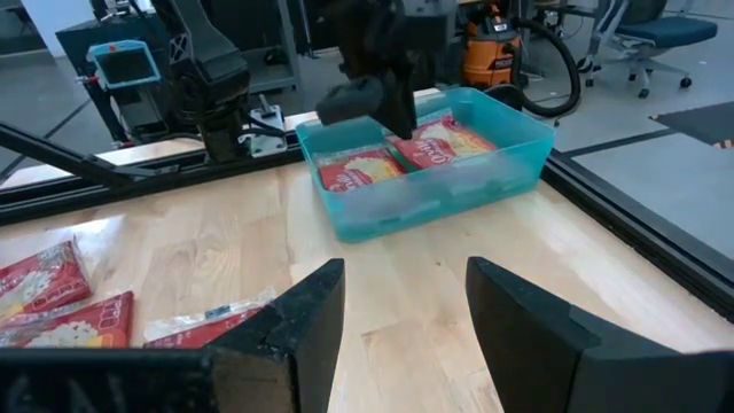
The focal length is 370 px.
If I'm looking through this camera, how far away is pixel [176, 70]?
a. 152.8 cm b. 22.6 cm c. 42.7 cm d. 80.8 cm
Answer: c
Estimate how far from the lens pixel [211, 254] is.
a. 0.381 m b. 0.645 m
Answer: a
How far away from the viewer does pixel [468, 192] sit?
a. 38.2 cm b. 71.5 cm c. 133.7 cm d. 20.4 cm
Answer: a
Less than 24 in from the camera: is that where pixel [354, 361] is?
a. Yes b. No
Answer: a
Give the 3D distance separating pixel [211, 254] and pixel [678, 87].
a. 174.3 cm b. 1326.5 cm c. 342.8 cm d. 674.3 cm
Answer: c
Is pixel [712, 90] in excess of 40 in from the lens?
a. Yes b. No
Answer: a
